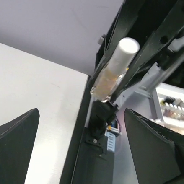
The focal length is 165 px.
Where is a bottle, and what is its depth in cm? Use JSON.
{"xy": [115, 71], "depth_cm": 14.5}
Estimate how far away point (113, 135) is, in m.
0.645
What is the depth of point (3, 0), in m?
0.689
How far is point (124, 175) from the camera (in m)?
0.563
